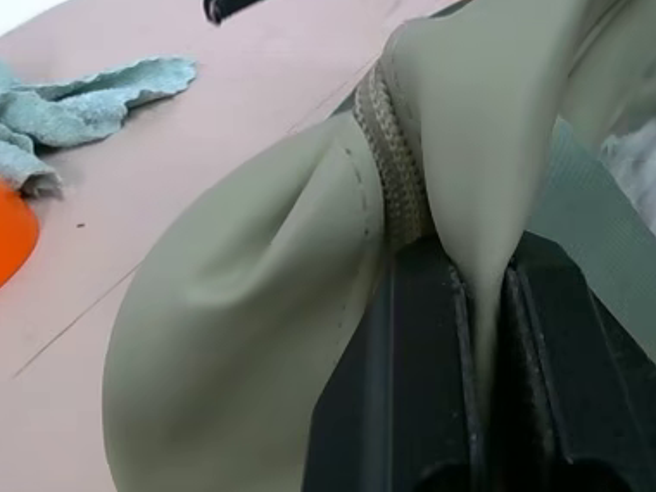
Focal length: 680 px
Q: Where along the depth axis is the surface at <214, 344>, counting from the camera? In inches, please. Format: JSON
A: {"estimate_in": 3.8}
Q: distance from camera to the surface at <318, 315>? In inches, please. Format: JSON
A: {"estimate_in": 3.9}
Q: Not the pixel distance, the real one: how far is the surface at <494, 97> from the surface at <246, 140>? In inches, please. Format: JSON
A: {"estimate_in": 13.0}
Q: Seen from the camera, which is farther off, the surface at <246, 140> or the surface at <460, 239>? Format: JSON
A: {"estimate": "surface at <246, 140>"}
